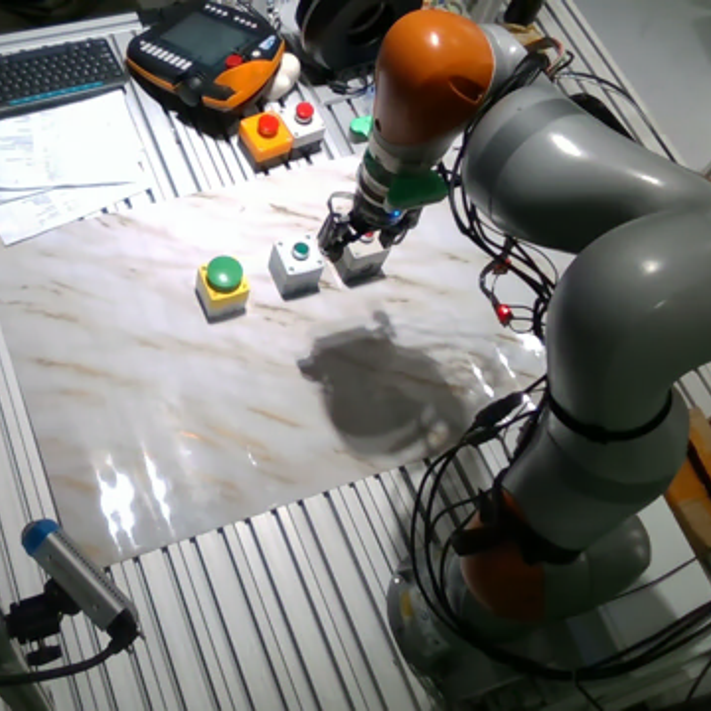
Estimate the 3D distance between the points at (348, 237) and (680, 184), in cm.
53.2
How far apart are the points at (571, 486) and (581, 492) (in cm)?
1.0
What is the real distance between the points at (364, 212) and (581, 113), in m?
0.40
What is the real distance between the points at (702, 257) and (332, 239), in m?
0.60
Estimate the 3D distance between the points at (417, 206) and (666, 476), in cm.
54.7
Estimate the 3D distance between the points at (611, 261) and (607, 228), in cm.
12.3
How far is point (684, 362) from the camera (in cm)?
72.7
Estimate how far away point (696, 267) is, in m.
0.70
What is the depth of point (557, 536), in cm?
90.3
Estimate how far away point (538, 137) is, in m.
0.84
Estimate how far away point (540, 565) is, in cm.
92.5
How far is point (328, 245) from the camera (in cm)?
127.1
